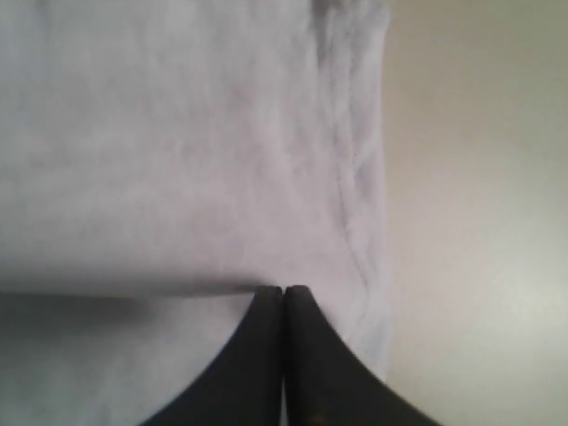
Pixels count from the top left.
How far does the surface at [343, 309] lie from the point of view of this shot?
16.8 centimeters, roughly.

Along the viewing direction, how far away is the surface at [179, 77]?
The camera is 13.5 centimeters from the surface at [179, 77].

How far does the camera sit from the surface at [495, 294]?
It's roughly 20.2 centimeters from the lens.

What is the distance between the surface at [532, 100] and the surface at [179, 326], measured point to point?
Looks like 17.9 centimeters.

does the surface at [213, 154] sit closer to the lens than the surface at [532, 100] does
Yes.

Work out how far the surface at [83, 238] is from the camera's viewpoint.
That's 12.9 centimeters.

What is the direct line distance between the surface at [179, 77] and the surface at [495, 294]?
About 16.0 centimeters.

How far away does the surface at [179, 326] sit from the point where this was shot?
About 14.3 centimeters from the camera.

